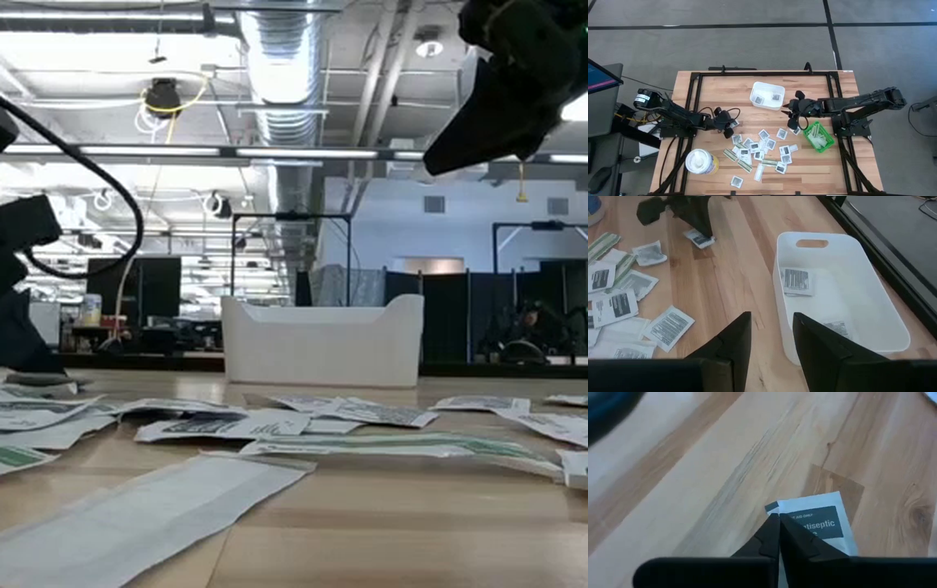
**How far away along the pointing direction is the tray at (842, 297) from the gripper fingertips? Measure in metres. No need to be exact.**
0.21

**Lateral shift needed to align the end effector with the tray at (842, 297)? Measure in metres. No need to be exact.**
0.14 right

